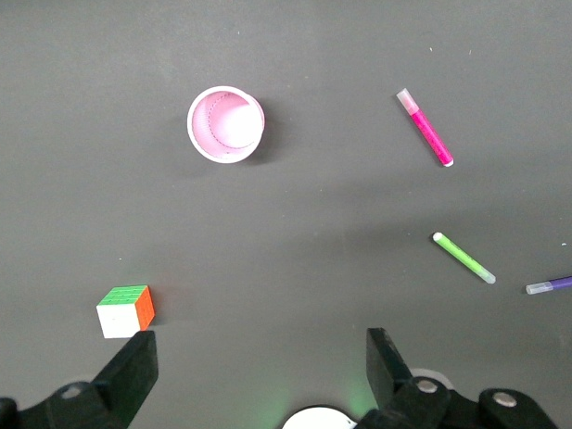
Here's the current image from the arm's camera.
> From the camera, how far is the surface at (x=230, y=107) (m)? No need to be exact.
approximately 0.51 metres
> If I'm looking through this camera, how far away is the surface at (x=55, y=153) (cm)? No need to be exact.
approximately 53 centimetres
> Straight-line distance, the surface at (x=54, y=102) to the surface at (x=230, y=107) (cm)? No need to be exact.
approximately 25 centimetres
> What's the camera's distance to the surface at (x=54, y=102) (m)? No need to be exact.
approximately 0.51 metres
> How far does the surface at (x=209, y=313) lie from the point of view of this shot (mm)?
approximately 617 millimetres
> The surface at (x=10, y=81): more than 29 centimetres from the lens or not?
yep
